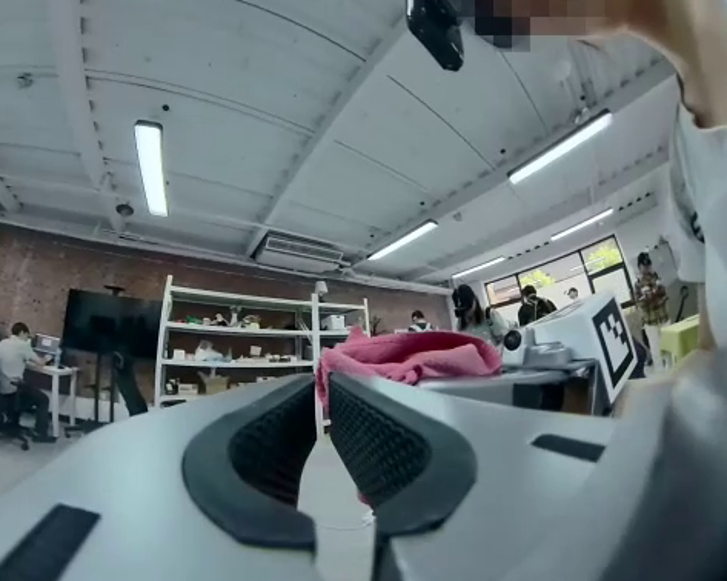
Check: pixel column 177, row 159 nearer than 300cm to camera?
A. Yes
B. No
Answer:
A
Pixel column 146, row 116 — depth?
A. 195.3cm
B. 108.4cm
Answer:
B
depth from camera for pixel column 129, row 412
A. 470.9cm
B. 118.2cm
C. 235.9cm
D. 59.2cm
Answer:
B
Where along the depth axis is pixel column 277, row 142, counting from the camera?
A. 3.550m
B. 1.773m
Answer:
B
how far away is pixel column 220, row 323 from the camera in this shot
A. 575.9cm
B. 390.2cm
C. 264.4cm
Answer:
C
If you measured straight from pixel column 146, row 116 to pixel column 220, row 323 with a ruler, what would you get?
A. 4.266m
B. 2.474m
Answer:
B
